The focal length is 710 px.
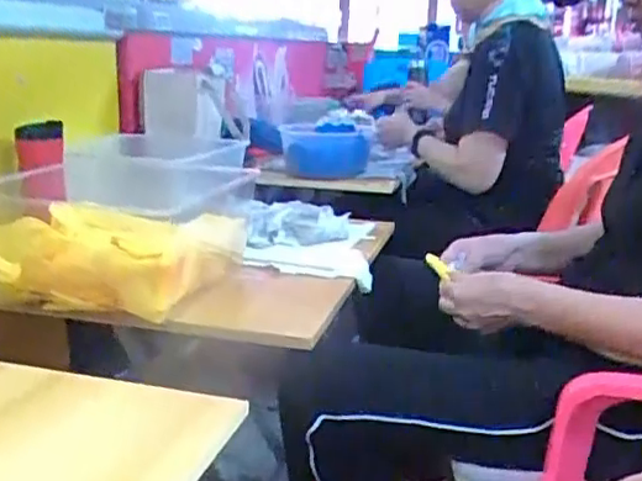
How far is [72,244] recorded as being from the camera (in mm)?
809

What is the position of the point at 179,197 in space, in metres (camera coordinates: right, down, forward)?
(-0.239, -0.072, 1.193)

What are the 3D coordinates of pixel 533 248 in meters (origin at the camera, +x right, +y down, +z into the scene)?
(0.320, 0.012, 1.066)

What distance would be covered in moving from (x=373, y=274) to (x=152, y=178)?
397 mm

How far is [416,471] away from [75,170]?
28.99 inches

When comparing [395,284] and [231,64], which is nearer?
[395,284]

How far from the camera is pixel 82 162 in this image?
1.14m

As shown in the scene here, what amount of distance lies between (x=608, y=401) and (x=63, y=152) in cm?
86.9

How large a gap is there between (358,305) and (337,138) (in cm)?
54.5

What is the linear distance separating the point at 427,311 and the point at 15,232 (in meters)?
0.60

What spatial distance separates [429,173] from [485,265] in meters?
0.62

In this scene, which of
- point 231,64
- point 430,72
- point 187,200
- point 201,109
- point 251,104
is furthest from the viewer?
point 430,72

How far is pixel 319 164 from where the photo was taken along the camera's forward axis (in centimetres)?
160.3

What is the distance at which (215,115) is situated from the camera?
1.55 metres

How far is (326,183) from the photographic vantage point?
4.874 ft

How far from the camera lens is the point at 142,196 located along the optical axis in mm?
1202

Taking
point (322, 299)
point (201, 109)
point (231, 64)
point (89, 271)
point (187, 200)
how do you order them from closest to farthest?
point (89, 271) → point (322, 299) → point (187, 200) → point (201, 109) → point (231, 64)

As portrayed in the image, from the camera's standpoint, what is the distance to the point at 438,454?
111.5 centimetres

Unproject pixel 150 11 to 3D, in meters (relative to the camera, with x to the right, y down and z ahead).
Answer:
(-0.395, -0.529, 1.627)

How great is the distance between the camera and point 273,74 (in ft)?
6.74

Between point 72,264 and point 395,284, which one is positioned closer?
point 72,264

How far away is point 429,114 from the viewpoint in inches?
92.87
